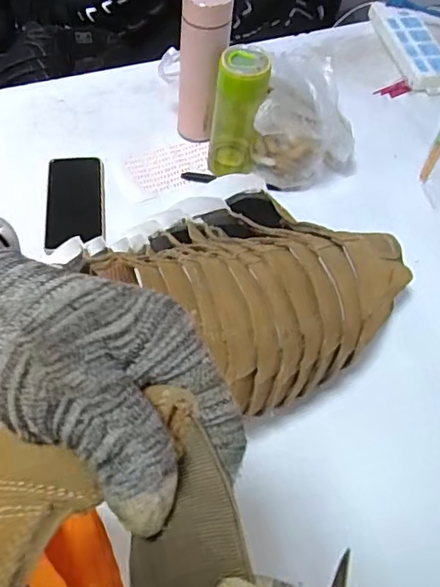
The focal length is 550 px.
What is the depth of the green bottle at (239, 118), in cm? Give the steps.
Endpoints: (247, 48), (228, 175)
Real size ≈ 17.5 cm
Apparent size = √((247 - 228)² + (175 - 48)²) = 128 px
Distance = focal length × real size / apparent size = 550 × 17.5 / 128 = 75.2 cm
